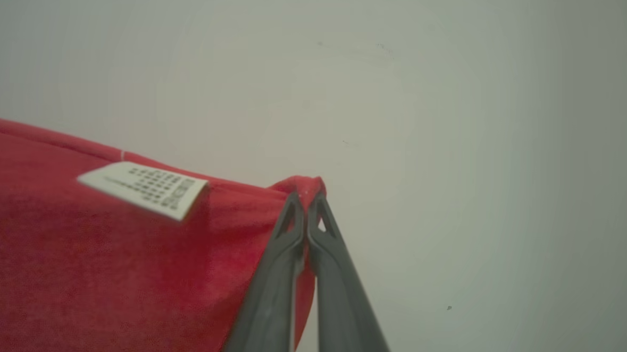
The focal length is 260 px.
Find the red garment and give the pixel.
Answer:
[109,268]

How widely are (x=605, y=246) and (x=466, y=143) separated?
0.185 meters

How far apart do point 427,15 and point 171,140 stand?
0.929ft

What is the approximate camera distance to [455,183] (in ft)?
0.853

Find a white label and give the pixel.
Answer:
(145, 189)

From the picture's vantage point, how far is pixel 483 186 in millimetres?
260

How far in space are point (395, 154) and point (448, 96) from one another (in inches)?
3.19

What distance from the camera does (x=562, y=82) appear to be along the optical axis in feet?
0.882

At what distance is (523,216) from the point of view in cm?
25.8

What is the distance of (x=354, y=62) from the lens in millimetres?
264

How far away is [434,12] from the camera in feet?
0.888

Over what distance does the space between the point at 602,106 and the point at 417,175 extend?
21.8 cm

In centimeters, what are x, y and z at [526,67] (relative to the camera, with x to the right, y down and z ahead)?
(22.5, -11.5, 27.1)

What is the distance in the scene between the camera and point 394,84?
263 millimetres

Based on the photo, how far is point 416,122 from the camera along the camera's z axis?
26.2 centimetres

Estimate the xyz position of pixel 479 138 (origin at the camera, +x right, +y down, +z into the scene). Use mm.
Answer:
(170, -39, 264)
